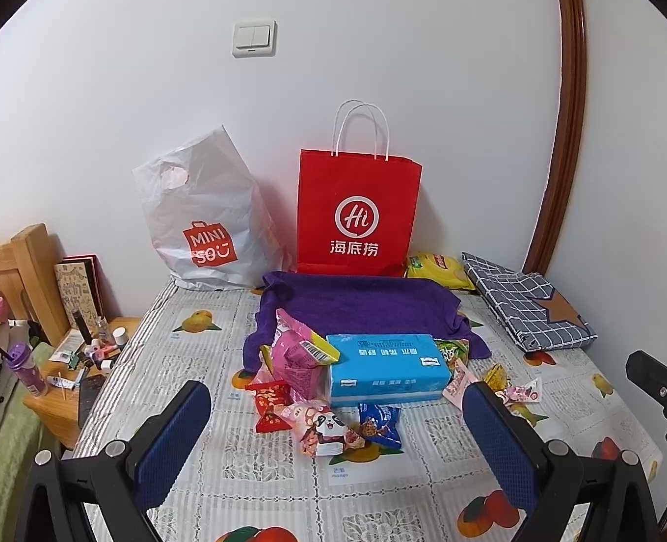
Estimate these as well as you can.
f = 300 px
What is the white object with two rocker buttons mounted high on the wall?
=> A light switch
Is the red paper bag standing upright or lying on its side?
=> It is standing upright against the wall.
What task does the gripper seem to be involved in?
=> It seems to be about to pick up or sort the snacks and other items on the table, perhaps to bag them.
I'd like to know the distance between the blue tissue pack at [387, 366] and the spot at pixel [564, 170].
=> 74.4 centimetres
